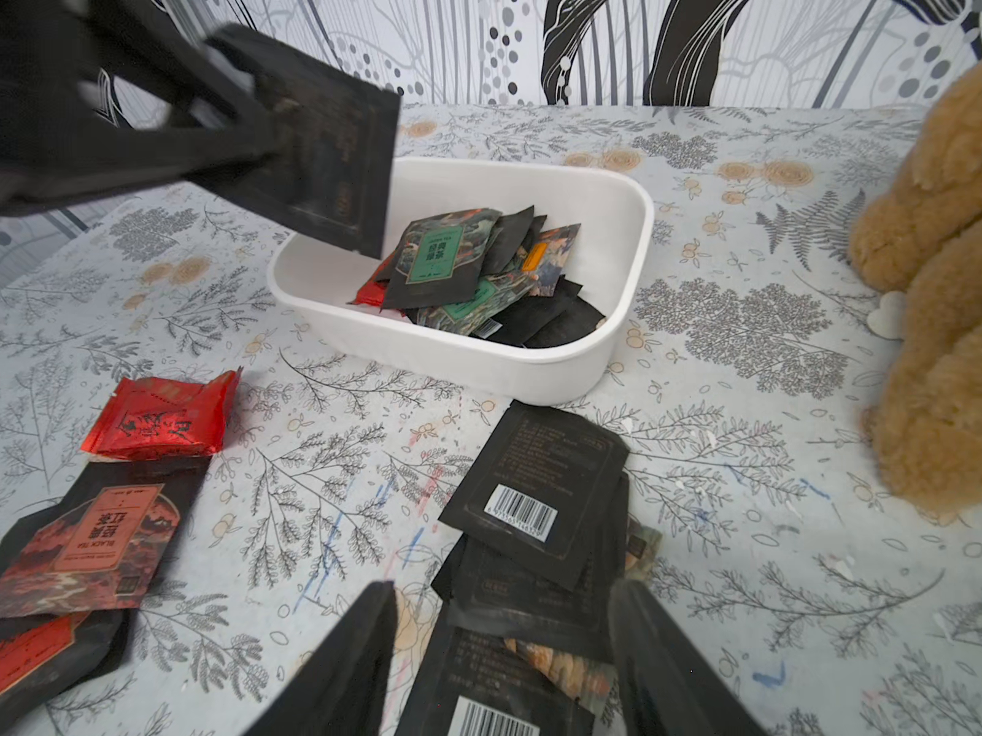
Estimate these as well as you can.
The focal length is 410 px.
Q1. Sliding the camera sideways to get the white storage box at [319, 274] out of the shot quickest, which way should it move, left or right?
A1. right

Q2. Rotate the picture 90 degrees anticlockwise: which edge, top or bottom, is the red sachet at [163, 417] now closer to?
A2. bottom

